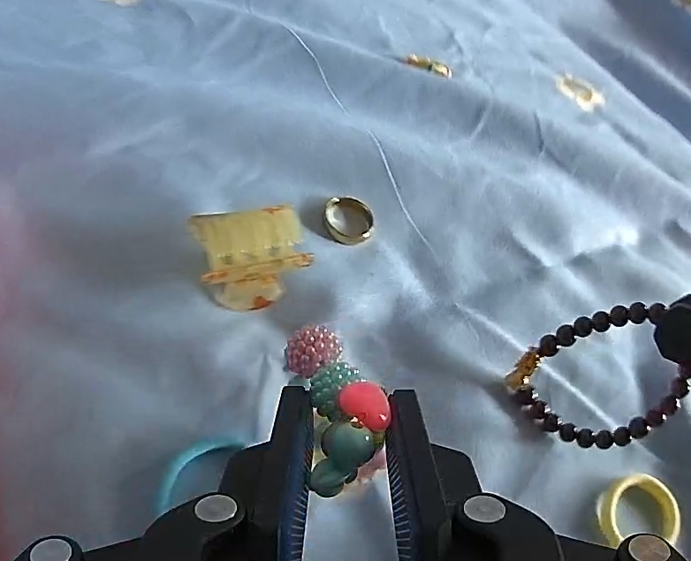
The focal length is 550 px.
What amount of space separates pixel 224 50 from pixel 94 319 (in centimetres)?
17.4

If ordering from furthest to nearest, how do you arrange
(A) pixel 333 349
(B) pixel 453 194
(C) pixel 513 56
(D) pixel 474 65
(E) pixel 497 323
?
(C) pixel 513 56 → (D) pixel 474 65 → (B) pixel 453 194 → (E) pixel 497 323 → (A) pixel 333 349

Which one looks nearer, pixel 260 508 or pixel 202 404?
pixel 260 508

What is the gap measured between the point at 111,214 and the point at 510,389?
0.18m

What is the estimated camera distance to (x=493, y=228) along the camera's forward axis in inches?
10.05

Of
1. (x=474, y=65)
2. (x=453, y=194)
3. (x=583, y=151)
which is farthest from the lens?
(x=474, y=65)

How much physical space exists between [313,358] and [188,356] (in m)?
0.07

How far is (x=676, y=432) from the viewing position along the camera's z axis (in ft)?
0.66

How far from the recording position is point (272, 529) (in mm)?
76

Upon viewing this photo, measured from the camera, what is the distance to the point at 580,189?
11.30 inches

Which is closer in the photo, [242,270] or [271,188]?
[242,270]

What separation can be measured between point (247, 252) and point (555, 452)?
13.8 cm

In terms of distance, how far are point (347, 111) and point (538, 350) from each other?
0.501 ft

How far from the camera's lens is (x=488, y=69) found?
1.159 ft

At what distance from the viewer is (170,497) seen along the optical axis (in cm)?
15.3

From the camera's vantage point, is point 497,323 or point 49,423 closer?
point 49,423

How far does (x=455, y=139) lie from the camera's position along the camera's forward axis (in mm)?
283

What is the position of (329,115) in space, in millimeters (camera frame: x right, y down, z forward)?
(-8, -83, 265)

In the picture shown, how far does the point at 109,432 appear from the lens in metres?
0.16

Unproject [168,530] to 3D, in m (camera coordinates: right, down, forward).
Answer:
(-0.027, 0.038, 0.074)

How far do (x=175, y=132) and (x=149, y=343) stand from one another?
0.344ft

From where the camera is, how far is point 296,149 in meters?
0.25

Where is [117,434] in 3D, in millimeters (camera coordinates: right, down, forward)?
(-75, 51, 164)
